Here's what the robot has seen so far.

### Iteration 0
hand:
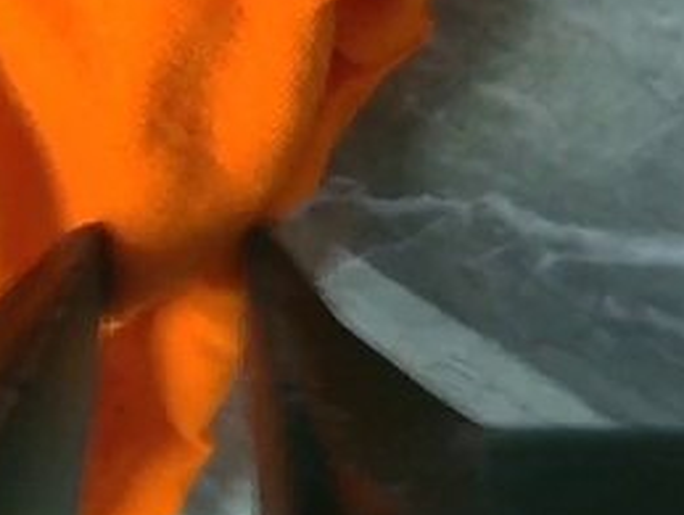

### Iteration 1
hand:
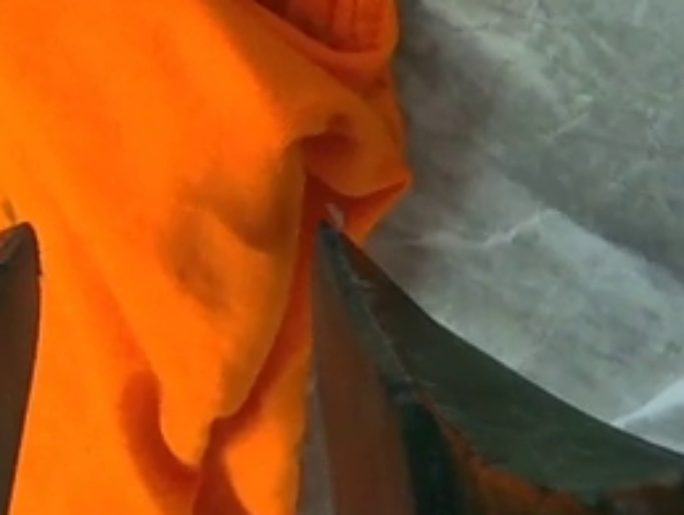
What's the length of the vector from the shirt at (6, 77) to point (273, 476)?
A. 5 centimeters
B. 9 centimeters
B
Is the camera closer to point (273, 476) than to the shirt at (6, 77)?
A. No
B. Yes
A
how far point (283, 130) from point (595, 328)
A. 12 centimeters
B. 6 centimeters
B
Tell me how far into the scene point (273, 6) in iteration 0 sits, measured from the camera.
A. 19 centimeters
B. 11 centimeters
B
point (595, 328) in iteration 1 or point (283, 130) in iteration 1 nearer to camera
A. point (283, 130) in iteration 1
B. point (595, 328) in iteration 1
A
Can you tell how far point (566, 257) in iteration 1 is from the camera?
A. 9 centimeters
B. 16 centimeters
B
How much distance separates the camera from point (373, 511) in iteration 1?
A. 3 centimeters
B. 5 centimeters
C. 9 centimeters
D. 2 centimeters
C
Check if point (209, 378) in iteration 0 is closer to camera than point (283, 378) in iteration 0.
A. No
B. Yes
A
